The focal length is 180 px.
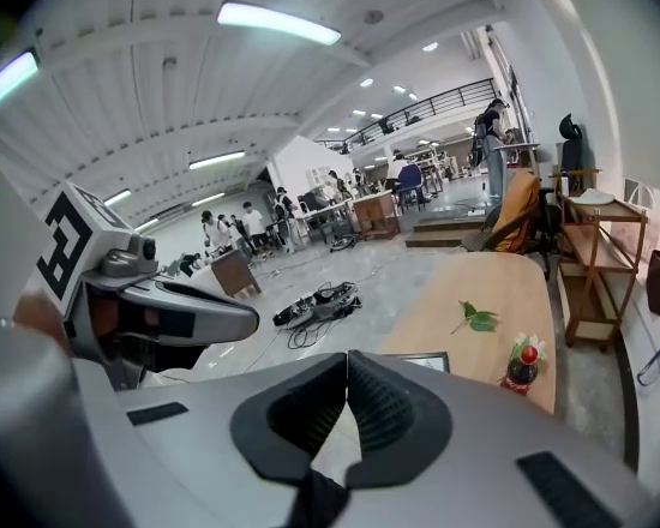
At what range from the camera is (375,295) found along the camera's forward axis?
164.4cm

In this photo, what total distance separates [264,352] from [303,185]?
454.7cm

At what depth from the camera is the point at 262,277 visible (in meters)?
3.665

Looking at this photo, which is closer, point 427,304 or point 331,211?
point 427,304

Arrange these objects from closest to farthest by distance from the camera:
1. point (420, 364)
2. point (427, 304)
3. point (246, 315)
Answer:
point (246, 315)
point (420, 364)
point (427, 304)

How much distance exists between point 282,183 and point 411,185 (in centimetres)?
335.0

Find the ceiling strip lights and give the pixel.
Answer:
(277, 21)

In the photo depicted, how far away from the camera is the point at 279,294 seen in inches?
100.54

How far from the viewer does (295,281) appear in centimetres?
277.3

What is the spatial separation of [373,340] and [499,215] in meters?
1.253

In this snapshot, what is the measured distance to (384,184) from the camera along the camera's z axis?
285.8 centimetres

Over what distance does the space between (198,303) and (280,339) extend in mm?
1651

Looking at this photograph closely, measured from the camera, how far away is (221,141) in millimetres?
3071

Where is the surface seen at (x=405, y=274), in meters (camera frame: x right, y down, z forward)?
(0.770, 0.107, 1.773)

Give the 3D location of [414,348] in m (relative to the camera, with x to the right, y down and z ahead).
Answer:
(0.256, 0.262, 0.494)

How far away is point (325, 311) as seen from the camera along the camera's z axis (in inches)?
61.62

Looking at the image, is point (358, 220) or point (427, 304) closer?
point (427, 304)

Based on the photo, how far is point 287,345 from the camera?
1475mm
